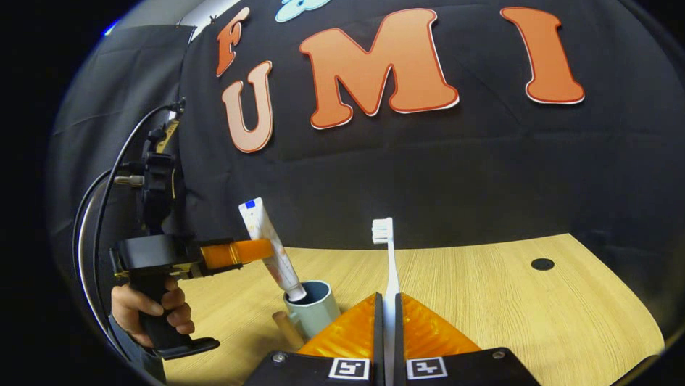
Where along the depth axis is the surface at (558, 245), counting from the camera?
Looks like 0.332 meters.
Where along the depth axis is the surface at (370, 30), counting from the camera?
Looks like 0.409 meters.
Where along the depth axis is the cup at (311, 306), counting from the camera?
Looks like 0.267 meters.
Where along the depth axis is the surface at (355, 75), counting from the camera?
Looks like 0.465 meters.
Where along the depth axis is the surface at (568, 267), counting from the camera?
Looks like 0.254 meters.
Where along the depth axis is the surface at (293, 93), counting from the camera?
Looks like 0.566 meters.
